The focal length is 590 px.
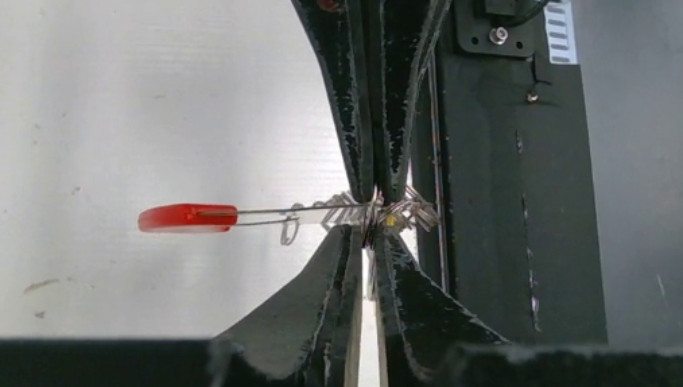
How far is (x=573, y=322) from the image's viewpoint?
1.441 ft

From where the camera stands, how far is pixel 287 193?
1.268ft

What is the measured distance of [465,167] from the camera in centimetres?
42.9

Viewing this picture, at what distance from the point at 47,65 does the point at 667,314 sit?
49.2 cm

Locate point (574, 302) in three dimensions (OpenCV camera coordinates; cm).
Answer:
(17.9, 8.4, 44.2)

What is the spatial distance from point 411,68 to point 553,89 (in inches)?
15.14

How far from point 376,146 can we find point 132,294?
0.884ft

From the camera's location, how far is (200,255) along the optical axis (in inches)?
14.42

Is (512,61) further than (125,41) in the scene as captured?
Yes

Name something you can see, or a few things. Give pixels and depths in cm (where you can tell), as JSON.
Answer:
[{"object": "red band", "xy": [187, 217]}, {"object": "key", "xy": [392, 220], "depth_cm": 14.7}, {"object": "chain", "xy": [344, 202]}]

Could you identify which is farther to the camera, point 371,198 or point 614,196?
point 614,196

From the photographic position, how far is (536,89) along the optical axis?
453mm

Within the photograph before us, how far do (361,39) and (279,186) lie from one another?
0.28 metres

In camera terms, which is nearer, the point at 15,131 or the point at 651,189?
the point at 15,131

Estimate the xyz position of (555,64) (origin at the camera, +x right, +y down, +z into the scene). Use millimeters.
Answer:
(174, -105, 462)

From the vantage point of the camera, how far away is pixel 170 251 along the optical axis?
1.185 ft

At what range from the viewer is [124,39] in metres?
0.37

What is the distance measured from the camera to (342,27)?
0.11 meters
